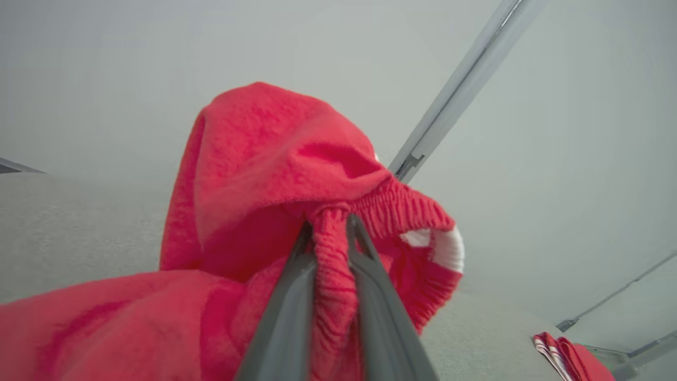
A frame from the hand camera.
does the camera sit more than 70 cm from the spot at 488,338
Options: No | Yes
Answer:
No
Estimate the real-world distance between the spot at 136,256 and the spot at 506,368.
Options: 19.5 cm | 87.9 cm | 32.2 cm | 53.2 cm
Answer:
53.2 cm
I want to know how far the spot at 120,212 is from the camera.
Options: 21.1 cm | 41.9 cm | 14.9 cm | 29.7 cm
Answer:
29.7 cm
the camera and the spot at 509,363 less than 20 cm apart?
Options: Yes | No
Answer:
No
farther from camera: the spot at 511,354 or the spot at 136,256?
Options: the spot at 136,256 | the spot at 511,354
Answer:
the spot at 511,354
